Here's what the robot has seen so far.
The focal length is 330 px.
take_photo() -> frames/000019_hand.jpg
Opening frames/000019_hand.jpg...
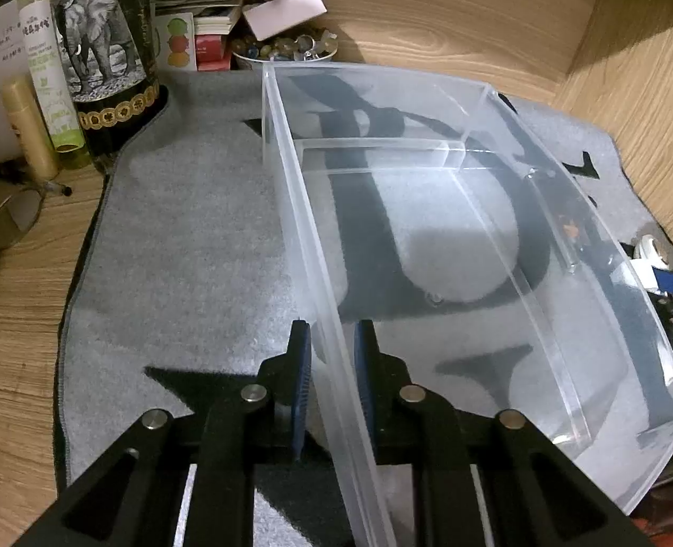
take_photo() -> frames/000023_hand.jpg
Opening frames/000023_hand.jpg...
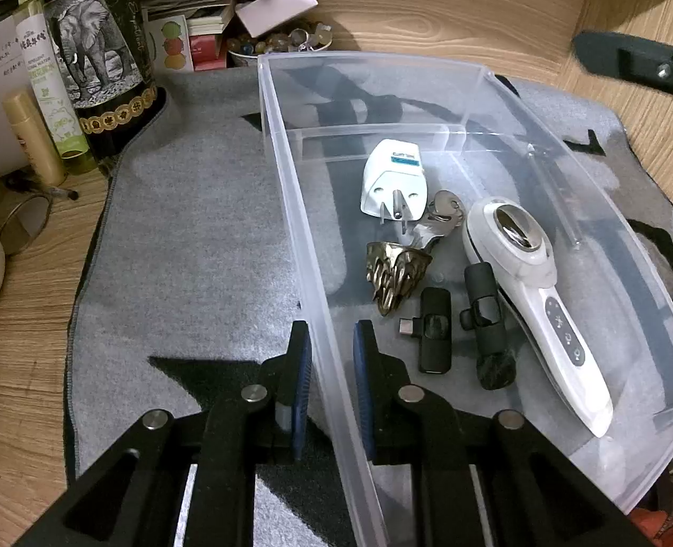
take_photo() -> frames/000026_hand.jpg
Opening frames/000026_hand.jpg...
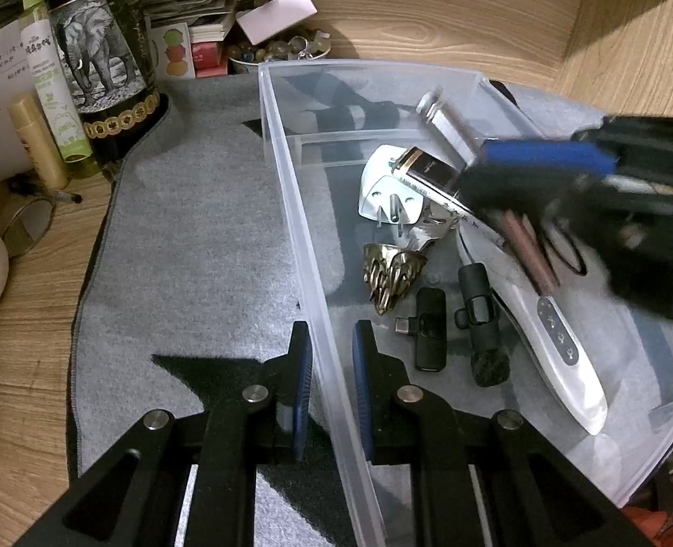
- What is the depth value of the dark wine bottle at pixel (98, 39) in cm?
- 12.1 centimetres.
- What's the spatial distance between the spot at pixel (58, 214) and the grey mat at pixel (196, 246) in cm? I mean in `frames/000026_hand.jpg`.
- 16.1 centimetres.
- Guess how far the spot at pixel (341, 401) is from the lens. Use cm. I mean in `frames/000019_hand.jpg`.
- 7.8 centimetres.
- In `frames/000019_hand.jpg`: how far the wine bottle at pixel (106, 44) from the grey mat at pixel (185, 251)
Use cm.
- 14.3 centimetres.
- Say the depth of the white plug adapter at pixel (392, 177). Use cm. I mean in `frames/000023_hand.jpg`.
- 16.3 centimetres.
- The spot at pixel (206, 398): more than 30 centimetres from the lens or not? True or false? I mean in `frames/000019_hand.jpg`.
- False.
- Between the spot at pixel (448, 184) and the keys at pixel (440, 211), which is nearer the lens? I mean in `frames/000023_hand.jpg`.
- The keys at pixel (440, 211).
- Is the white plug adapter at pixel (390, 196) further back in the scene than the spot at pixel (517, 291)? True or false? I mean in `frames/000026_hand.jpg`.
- True.
